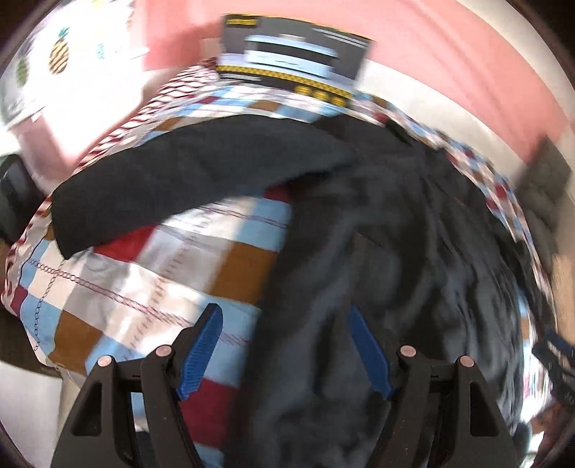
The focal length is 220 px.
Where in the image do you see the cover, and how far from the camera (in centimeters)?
(144,270), 19.1 centimeters

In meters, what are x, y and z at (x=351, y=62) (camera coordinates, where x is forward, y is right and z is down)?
(0.405, 0.175, -0.479)

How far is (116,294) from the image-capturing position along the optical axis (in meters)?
0.169

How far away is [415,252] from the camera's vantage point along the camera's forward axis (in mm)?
238

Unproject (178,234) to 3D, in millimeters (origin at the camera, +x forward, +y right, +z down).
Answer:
(224, -116, -14)

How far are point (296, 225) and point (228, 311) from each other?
109 mm

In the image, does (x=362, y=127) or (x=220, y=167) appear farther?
(x=362, y=127)

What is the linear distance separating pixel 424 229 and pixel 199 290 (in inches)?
11.72

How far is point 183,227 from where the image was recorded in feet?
0.757

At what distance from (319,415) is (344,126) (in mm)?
445

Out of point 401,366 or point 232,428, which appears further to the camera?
point 232,428

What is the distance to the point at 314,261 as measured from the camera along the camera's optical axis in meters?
0.206

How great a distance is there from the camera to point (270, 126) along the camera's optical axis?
11.42 inches

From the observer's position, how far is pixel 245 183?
0.252m

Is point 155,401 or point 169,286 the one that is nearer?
point 155,401

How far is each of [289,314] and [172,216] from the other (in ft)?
0.563

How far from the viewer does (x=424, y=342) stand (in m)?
0.173

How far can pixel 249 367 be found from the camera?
0.148 m
